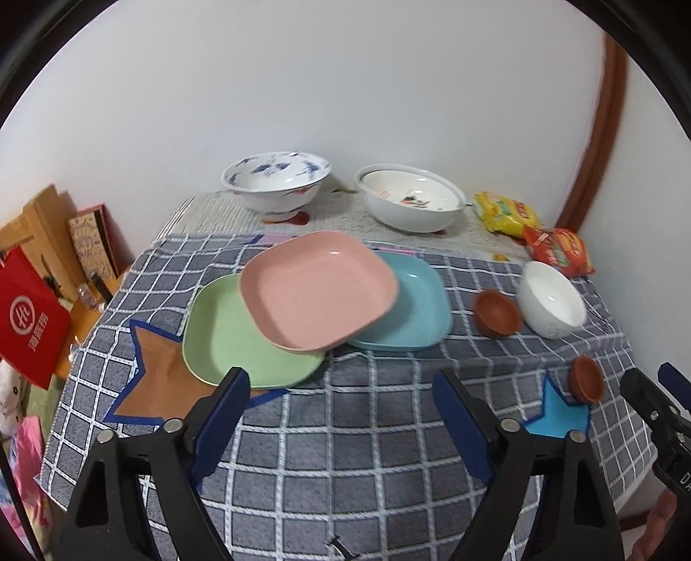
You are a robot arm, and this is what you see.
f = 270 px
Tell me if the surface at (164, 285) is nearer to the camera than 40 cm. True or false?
true

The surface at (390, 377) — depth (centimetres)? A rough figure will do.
24 cm or so.

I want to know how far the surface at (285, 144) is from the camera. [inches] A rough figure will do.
The surface at (285, 144) sits about 18 in away.

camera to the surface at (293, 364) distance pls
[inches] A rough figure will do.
It's roughly 9 in from the lens.

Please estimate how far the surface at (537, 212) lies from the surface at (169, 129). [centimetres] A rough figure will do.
They're about 92 cm apart.

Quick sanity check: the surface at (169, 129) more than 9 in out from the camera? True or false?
true

